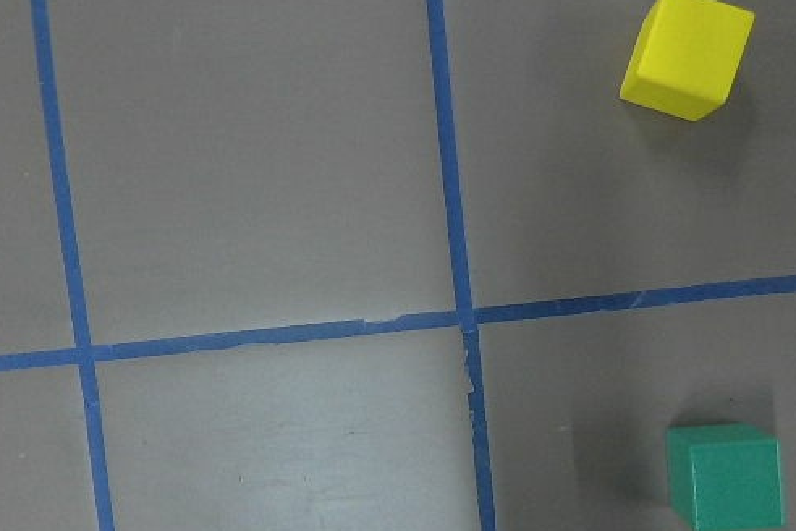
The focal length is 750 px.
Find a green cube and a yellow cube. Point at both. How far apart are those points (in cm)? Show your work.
Green cube: pixel (722, 467), depth ~ 41.0 cm
Yellow cube: pixel (690, 46), depth ~ 39.5 cm
Gap in the image plane ~ 22.5 cm
Depth gap = 41.0 - 39.5 = 1.5 cm
Total distance = sqrt(gap in the image plane**2 + depth gap**2) = sqrt(22.5**2 + 1.5**2) = 22.5 cm
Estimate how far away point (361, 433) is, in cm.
46.8
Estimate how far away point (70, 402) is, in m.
0.475
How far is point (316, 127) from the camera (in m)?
0.456
